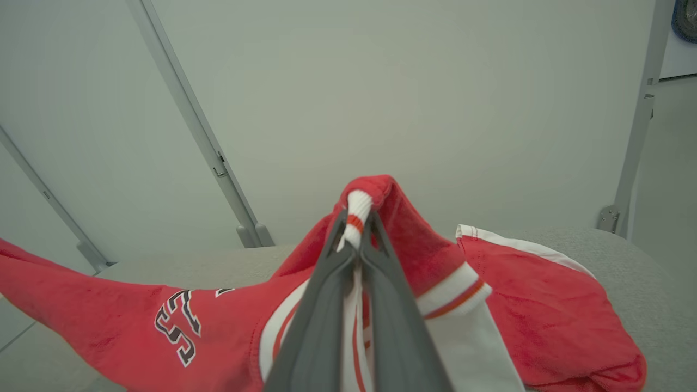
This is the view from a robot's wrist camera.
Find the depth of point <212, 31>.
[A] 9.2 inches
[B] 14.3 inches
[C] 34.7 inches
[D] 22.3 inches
[D]
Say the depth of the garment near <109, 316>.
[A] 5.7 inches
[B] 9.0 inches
[B]
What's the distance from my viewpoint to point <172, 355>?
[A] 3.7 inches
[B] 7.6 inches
[B]
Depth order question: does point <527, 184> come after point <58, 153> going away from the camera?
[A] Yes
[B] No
[B]
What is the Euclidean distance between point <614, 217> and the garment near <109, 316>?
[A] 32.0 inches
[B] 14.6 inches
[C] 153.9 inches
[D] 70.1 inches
[A]
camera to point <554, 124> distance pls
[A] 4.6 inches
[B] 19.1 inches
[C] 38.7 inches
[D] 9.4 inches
[B]
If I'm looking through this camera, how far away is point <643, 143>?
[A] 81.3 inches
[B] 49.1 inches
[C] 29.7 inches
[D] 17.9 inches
[D]
